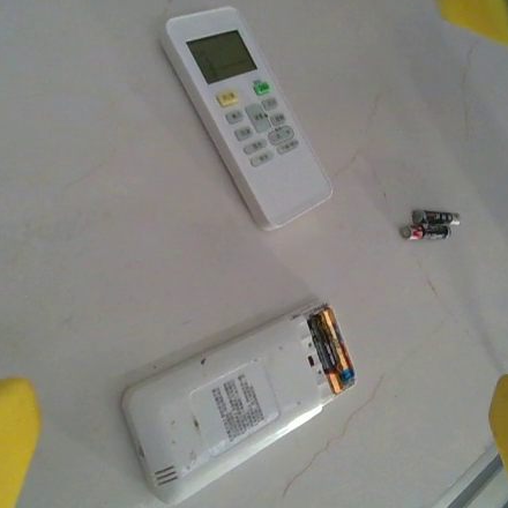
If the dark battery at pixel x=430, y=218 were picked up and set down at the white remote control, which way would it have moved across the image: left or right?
left
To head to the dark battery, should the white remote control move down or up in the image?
down
